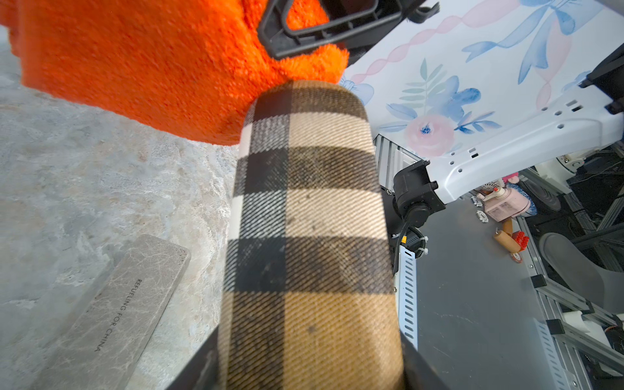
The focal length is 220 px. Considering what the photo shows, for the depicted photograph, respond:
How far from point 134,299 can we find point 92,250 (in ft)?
0.32

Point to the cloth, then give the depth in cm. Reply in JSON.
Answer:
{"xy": [152, 67], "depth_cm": 9.7}

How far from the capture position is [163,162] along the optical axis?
0.37 metres

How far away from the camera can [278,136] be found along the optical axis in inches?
3.44

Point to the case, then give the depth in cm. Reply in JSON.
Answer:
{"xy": [310, 219], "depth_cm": 7.3}

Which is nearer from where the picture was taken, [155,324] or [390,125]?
[155,324]

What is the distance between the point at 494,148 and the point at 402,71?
1.124 ft

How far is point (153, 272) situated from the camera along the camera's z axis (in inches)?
10.19

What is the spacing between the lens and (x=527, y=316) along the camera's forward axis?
0.51 metres

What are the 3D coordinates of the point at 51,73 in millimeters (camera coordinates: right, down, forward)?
(-122, -56, 104)

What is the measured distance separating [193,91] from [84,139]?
38.4 cm

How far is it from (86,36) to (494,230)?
2.832ft

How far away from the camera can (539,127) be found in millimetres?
257

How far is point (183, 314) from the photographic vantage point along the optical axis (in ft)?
0.91

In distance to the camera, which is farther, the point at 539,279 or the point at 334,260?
the point at 539,279

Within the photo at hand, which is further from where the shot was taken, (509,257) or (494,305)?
(509,257)

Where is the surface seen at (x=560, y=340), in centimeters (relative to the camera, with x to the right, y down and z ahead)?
(59.4, 31.2, 51.2)

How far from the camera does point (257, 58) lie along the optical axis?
9.1cm

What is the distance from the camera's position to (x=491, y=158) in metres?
0.29
